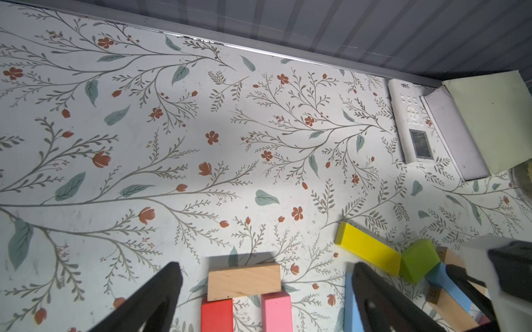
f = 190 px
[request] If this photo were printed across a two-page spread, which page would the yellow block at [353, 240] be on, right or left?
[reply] right
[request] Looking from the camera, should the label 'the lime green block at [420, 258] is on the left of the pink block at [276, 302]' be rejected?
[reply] yes
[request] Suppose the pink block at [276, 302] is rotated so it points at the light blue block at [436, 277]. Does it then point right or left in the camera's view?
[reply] right
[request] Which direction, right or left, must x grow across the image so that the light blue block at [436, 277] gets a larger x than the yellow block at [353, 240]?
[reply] right
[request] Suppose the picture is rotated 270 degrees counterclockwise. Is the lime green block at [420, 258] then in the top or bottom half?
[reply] bottom
